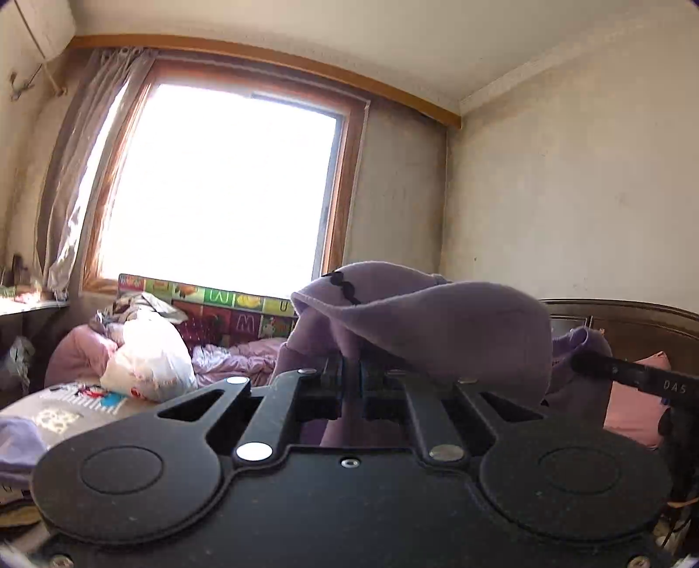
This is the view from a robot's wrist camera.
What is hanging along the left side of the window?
A grey curtain

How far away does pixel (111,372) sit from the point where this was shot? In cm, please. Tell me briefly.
I'd estimate 90.3 cm.

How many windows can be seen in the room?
There is one window.

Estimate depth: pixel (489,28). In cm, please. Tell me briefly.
About 128.9 cm from the camera.

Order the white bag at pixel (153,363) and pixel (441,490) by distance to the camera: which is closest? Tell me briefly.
Going with pixel (441,490).

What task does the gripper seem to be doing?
Handling a piece of clothing or cloth

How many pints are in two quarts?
Four pints

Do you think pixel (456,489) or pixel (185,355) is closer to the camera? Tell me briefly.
Pixel (456,489), it seems.

